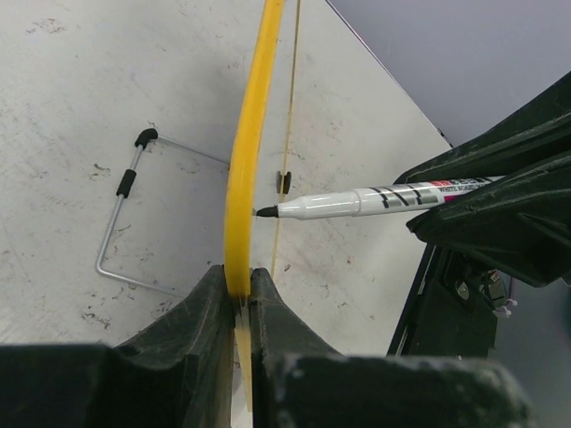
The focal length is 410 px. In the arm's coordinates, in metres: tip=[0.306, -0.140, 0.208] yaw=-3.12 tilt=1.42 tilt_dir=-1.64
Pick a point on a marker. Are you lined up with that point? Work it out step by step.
Marker: at (368, 201)
Where the gripper would land if lowered straight down: (103, 361)
Error right in the image: about 0.023 m
Error up in the image: about 0.016 m
Image right, in the arm's axes = (cos(yaw), sin(yaw)) = (cos(-3.12), sin(-3.12)) = (-1.000, -0.022)
Image up, in the arm's axes = (-sin(yaw), cos(yaw)) = (0.022, -1.000)
Move = error right * image right + error up * image up = 0.023 * (-1.000, -0.022) + 0.016 * (0.022, -1.000) = (-0.023, -0.017) m
Goal = tip + move = (0.306, -0.140) + (-0.023, -0.017) = (0.283, -0.157) m
Length of the move = sqrt((-0.023)^2 + (-0.017)^2) = 0.029 m
Lined up (within 0.02 m)? 0.029 >= 0.02, so no
